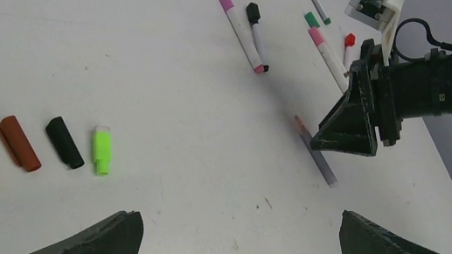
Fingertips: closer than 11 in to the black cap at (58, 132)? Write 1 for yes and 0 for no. 1
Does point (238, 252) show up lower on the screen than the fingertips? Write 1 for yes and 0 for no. 1
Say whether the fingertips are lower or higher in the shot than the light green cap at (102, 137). lower
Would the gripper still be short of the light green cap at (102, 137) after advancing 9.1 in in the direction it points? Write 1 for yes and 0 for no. 0
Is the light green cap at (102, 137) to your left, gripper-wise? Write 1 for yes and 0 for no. 1
